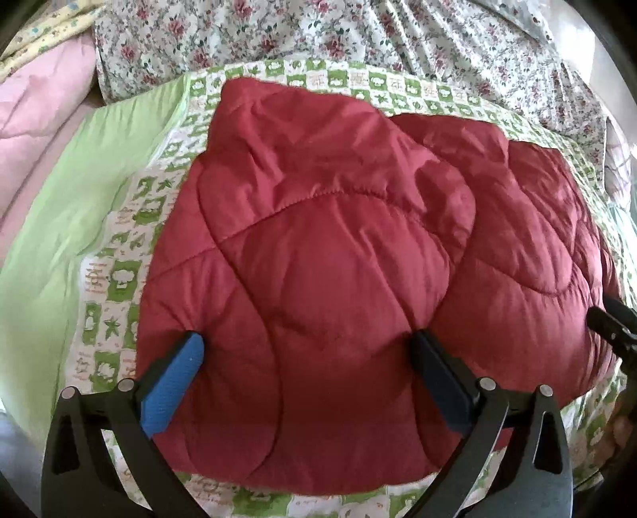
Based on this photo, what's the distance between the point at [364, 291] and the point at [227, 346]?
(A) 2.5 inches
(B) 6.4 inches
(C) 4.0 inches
A
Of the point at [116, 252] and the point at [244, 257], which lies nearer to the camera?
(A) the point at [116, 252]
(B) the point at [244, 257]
B
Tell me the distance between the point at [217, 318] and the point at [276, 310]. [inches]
1.1 inches
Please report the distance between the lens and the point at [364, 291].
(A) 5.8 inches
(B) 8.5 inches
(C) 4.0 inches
C
